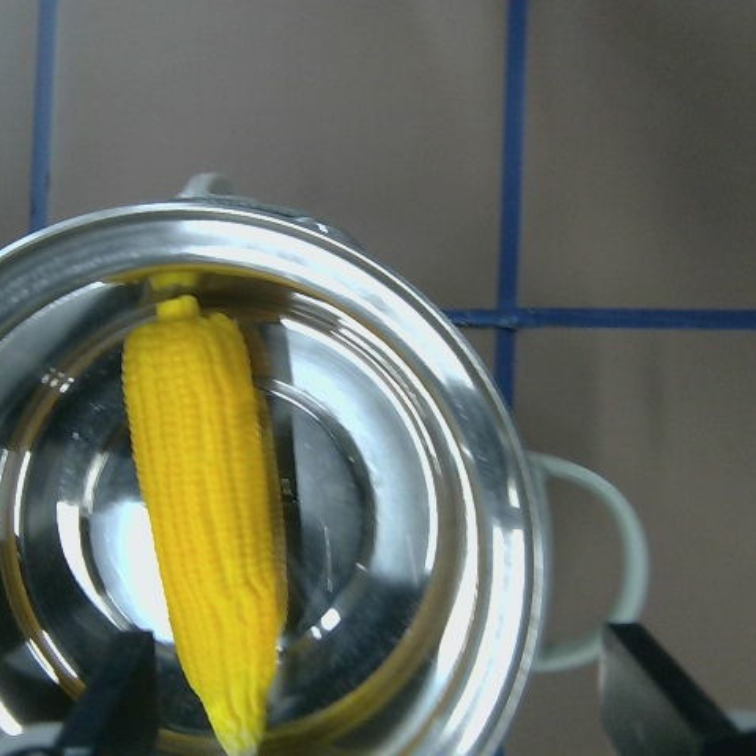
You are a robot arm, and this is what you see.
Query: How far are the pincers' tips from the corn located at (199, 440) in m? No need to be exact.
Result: 0.13 metres.
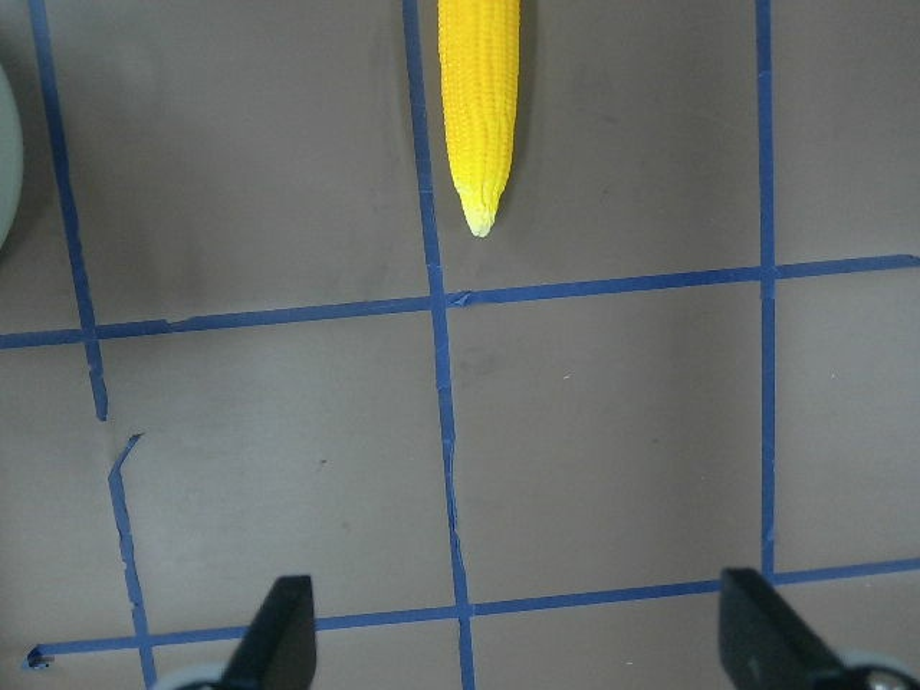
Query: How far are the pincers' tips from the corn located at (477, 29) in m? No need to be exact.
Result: 0.34 metres.
